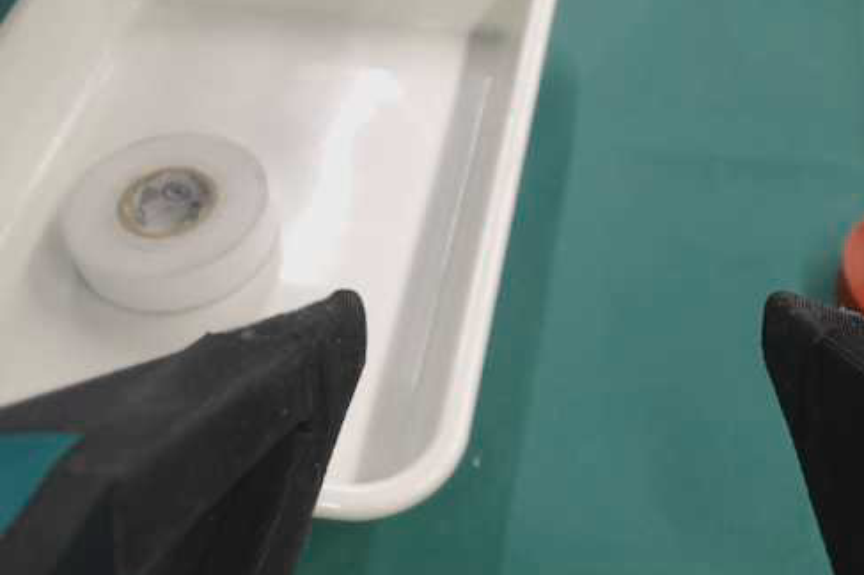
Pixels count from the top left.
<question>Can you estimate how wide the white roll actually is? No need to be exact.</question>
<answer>7 cm</answer>
